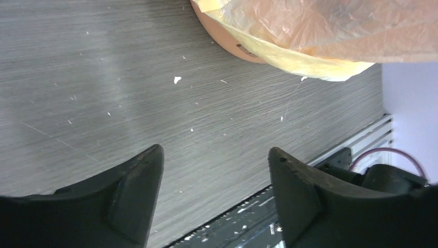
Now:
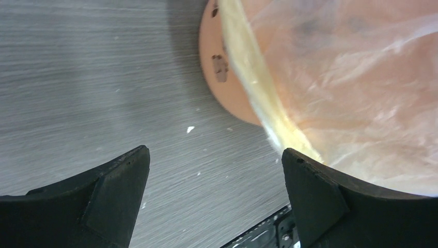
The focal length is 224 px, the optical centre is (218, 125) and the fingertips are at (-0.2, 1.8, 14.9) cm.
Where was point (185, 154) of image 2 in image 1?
[174, 108]
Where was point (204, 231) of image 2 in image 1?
[204, 193]
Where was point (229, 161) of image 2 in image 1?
[225, 117]
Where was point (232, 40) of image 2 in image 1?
out of view
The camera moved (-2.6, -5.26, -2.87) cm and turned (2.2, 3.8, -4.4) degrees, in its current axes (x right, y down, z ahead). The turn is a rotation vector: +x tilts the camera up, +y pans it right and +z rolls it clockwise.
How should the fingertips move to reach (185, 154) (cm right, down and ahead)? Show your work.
In image 1: (174, 108)
Lens distortion: small
Without the rotation = (174, 108) rotated by (-2.2, -3.8, 4.4) degrees = (160, 112)
Shift in y = 112 - 154 = -42 px
Pixels from centre = 112 - 125 = -13 px
Depth = (focal length * move down - pixels from centre * move ahead) / shift = (224 * (-5.26) - (-13) * (-2.87)) / (-42) = (-1178.24 - 37.31) / (-42) = -1215.55 / (-42) = 28.9 cm
Right of the camera = (x - centre x) * depth / focal length = (185 - 218) * 28.9 / 224 = -4.3 cm
Down from the camera = (y - centre y) * depth / focal length = (154 - 125) * 28.9 / 224 = 3.7 cm
From the fingertips = (right, down, depth) - fingertips = (-4.3, 3.7, 28.9) - (-0.2, 1.8, 14.9) = (-4.1, 1.9, 14.0) cm
Between the fingers? no
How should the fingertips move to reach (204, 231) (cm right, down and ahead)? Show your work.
In image 1: (204, 193)
Lens distortion: small
Without the rotation = (204, 193) rotated by (-2.2, -3.8, 4.4) degrees = (183, 201)
Shift in y = 201 - 231 = -30 px
Pixels from centre = 201 - 125 = 76 px
Depth = (focal length * move down - pixels from centre * move ahead) / shift = (224 * (-5.26) - 76 * (-2.87)) / (-30) = (-1178.24 - (-218.12)) / (-30) = -960.12 / (-30) = 32.0 cm
Right of the camera = (x - centre x) * depth / focal length = (204 - 218) * 32.0 / 224 = -2.0 cm
Down from the camera = (y - centre y) * depth / focal length = (231 - 125) * 32.0 / 224 = 15.1 cm
From the fingertips = (right, down, depth) - fingertips = (-2.0, 15.1, 32.0) - (-0.2, 1.8, 14.9) = (-1.8, 13.3, 17.1) cm
Between the fingers? no
